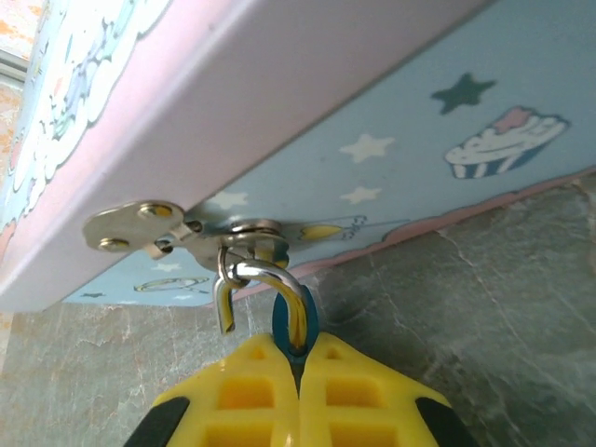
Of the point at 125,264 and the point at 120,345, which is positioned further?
the point at 120,345

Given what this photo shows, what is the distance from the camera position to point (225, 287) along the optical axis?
80mm

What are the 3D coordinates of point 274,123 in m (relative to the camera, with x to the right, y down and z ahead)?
(-0.004, -0.013, 0.048)

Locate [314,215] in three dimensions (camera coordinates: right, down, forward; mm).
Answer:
(3, -1, 75)

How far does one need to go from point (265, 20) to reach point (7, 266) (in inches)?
3.47

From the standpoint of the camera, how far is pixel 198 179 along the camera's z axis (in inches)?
2.25

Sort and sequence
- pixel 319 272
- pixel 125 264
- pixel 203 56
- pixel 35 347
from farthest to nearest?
1. pixel 35 347
2. pixel 319 272
3. pixel 125 264
4. pixel 203 56

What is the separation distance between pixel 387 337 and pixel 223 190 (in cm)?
6.1

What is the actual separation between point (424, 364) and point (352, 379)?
0.025m

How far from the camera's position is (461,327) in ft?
0.270

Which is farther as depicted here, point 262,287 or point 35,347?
point 35,347

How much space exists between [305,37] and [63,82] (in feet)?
0.220

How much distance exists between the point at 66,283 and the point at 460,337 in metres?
0.096

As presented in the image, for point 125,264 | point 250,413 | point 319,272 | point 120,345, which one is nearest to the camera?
point 250,413

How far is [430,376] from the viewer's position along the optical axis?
8.5 cm

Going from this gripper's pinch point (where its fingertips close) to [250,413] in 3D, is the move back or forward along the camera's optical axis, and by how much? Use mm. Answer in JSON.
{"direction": "back", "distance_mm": 34}

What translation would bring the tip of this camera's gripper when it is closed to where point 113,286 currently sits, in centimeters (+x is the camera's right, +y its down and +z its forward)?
(-5.4, -1.6, 0.9)

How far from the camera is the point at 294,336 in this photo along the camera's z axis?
8.6cm

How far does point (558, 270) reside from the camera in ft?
0.235

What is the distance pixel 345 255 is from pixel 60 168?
71 mm

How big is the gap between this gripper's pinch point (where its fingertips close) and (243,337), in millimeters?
49

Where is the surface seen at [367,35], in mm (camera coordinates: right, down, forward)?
(7, -19, 37)

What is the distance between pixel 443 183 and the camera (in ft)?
0.226

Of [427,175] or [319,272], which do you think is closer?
[427,175]

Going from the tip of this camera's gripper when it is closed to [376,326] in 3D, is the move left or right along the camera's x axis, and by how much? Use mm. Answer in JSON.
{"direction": "right", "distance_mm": 20}

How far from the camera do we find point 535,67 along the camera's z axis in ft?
0.143

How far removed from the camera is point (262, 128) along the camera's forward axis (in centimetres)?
4.8
